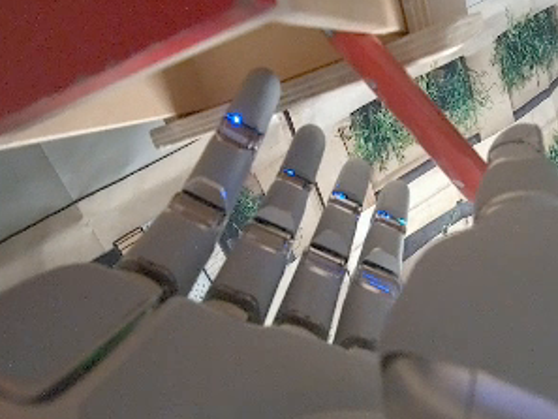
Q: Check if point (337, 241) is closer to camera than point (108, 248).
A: yes
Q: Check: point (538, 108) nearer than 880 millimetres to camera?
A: yes
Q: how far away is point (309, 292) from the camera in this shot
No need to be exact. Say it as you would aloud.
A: one hundred eighteen millimetres
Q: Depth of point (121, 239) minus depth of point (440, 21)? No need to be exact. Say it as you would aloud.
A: three hundred twenty-seven millimetres
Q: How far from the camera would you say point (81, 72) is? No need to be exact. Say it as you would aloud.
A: ninety-two millimetres
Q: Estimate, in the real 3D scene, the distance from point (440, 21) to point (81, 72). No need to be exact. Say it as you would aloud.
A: one hundred eleven millimetres
